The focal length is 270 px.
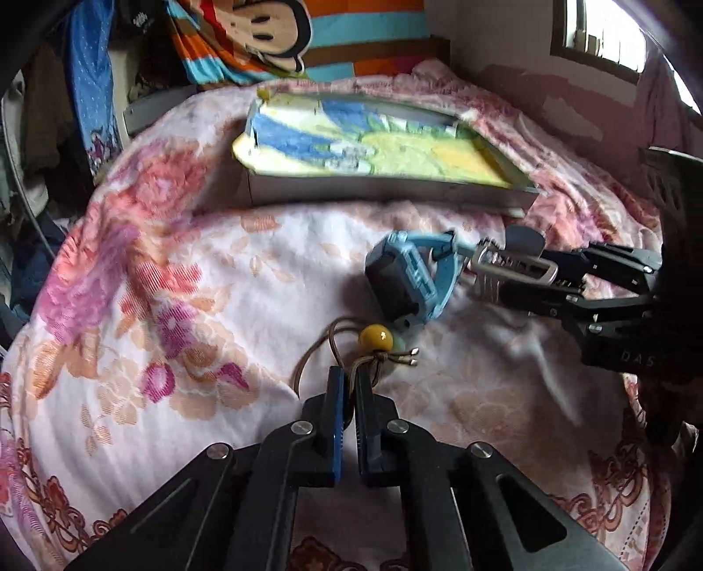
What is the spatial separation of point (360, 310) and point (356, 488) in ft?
0.327

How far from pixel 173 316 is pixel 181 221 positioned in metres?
0.137

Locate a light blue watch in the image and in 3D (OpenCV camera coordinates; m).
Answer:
(404, 281), at (0.031, -0.013, 0.143)

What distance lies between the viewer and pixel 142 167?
10.04 inches

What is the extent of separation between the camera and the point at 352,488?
9.0 centimetres

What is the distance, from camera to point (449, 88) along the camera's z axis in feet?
3.245

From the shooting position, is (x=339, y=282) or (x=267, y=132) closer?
(x=339, y=282)

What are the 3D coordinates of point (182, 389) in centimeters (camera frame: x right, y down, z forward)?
(-8.2, 4.1, 11.1)

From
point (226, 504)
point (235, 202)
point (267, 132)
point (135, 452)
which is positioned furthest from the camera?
point (267, 132)

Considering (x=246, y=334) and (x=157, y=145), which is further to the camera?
(x=157, y=145)

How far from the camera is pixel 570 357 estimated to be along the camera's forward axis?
13.3 cm

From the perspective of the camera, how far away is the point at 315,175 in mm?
194

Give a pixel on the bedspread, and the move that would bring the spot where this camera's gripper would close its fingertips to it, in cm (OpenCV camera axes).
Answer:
[176,264], offset (-11.3, -6.3, 2.2)

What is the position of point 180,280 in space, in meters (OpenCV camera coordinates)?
(-0.104, -0.016, 0.145)

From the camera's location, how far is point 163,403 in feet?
0.349

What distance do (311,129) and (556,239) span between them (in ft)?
1.075

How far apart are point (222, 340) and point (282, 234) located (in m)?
0.093

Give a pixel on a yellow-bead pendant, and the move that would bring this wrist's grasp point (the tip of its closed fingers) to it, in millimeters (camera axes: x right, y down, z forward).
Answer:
(375, 337), offset (14, -19, 4)

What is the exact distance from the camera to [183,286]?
141 mm

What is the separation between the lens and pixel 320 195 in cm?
21.2

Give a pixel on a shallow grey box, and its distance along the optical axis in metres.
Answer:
[374, 193], 0.223 metres
